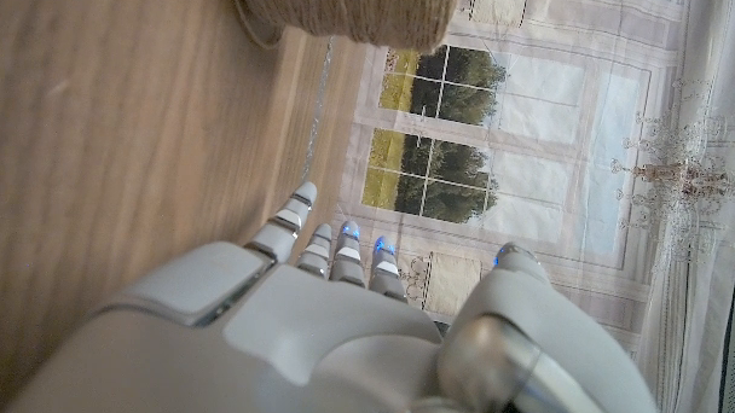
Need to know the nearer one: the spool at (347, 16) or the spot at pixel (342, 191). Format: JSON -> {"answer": "spool at (347, 16)"}
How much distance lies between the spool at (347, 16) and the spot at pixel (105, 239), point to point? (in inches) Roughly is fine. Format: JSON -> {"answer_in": 5}
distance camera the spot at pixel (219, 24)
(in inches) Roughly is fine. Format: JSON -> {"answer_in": 5}
